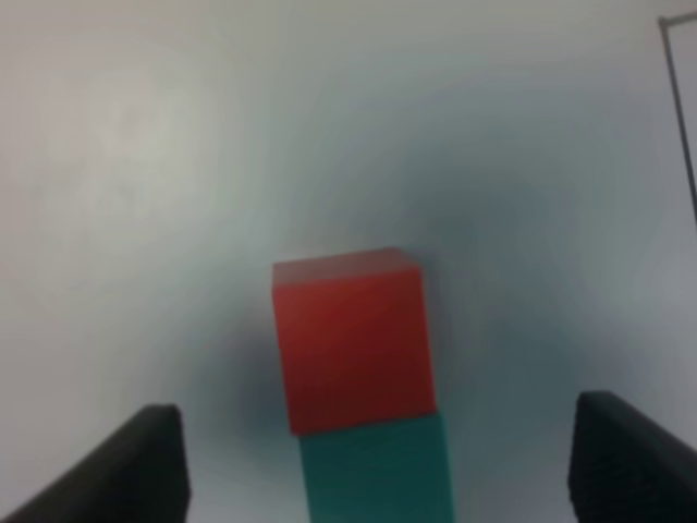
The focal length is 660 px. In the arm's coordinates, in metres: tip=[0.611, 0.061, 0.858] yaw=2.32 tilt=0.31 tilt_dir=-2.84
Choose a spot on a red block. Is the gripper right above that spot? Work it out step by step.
Red block: at (351, 338)
Going straight down, the gripper lands at: (320, 345)
Offset right in the picture ~ 0.008 m
Offset up in the picture ~ 0.002 m
Picture right, in the arm's axes = (cos(yaw), sin(yaw)) = (cos(2.32), sin(2.32)) = (-0.681, 0.732)
Picture up, in the arm's axes = (-sin(yaw), cos(yaw)) = (-0.732, -0.681)
Move = offset right * picture right + offset up * picture up = 0.008 * (-0.681, 0.732) + 0.002 * (-0.732, -0.681) = (-0.007, 0.004) m
New position = tip + move = (0.611, 0.061) + (-0.007, 0.004) = (0.604, 0.065) m
Length of the move = sqrt((-0.007)**2 + 0.004**2) = 0.008 m
Lined up (within 0.02 m)? 0.008 < 0.02, so yes
